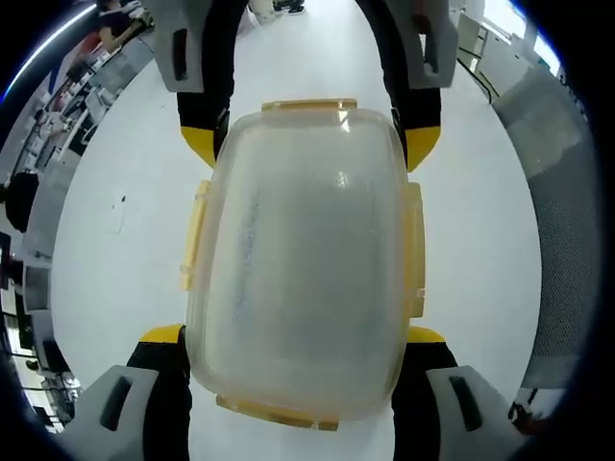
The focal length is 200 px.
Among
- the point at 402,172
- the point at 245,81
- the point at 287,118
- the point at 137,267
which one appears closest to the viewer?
the point at 402,172

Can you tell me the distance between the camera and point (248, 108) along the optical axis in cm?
21.5

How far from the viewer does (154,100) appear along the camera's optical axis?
0.305 m

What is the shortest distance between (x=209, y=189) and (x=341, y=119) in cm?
10.8

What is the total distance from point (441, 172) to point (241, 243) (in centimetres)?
18.7

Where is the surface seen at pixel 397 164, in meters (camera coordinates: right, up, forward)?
(0.064, 0.045, 0.119)

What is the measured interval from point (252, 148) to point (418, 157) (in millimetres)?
117

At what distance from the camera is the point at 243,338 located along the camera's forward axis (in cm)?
11.1

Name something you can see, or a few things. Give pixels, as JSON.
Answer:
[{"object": "white table", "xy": [114, 288]}, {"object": "grey mesh panel", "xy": [567, 230]}, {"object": "clear plastic food container", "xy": [303, 259]}]

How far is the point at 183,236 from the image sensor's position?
0.181 meters

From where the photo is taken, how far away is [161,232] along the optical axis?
0.618ft

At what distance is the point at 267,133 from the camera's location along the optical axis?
0.462ft

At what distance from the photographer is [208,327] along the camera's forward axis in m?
0.111

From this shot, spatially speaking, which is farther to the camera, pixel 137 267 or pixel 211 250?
pixel 137 267

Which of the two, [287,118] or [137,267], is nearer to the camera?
[287,118]

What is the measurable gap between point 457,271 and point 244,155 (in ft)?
0.641

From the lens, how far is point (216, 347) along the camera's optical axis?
106 millimetres

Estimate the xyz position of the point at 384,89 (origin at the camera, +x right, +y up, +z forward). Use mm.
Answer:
(105, 178, 192)
